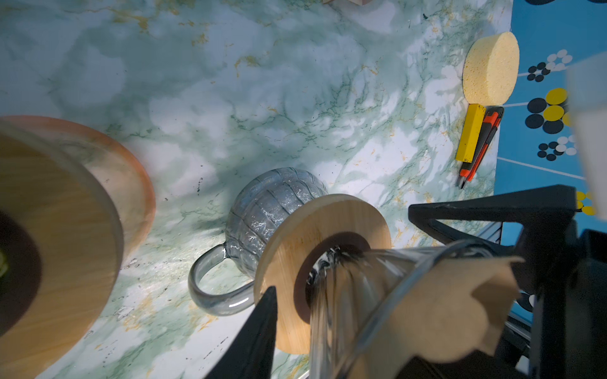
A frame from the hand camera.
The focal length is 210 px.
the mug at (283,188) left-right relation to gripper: left
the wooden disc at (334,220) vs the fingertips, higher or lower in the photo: higher
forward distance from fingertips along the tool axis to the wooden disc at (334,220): 4.0 centimetres
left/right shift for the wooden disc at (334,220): right 1.2 centimetres
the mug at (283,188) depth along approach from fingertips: 9.5 centimetres
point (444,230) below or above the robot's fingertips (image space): above
